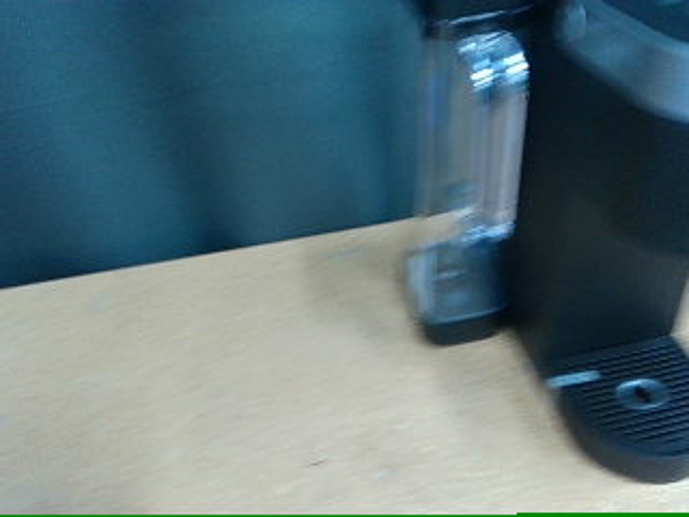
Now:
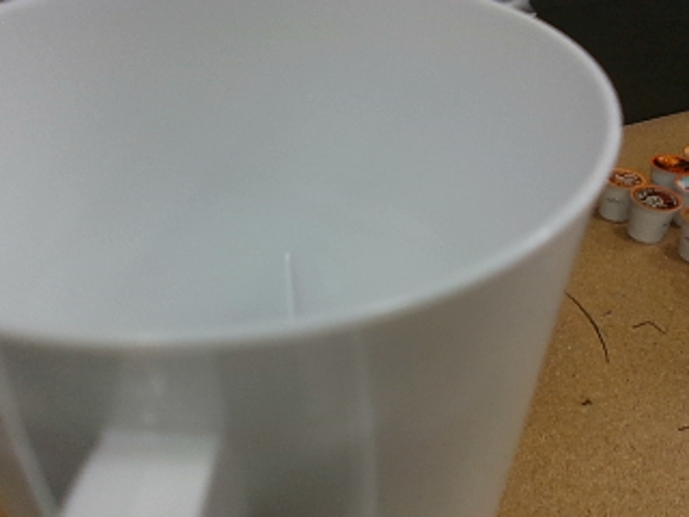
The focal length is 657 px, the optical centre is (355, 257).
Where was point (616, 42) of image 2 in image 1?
out of view
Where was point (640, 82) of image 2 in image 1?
out of view
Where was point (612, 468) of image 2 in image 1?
out of view
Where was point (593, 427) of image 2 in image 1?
out of view
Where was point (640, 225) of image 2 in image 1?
out of view
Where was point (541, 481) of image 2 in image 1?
out of view
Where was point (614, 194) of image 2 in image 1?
out of view
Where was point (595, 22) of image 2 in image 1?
out of view
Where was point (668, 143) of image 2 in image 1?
out of view
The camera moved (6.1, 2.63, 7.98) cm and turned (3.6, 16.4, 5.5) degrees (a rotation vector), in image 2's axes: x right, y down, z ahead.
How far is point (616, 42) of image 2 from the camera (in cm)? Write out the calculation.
Match in image 1: out of view, so can't triangulate
Depth by eye ≈ 85.7 cm
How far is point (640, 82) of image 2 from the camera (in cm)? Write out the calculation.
Match in image 1: out of view, so can't triangulate
Depth by eye ≈ 91.0 cm
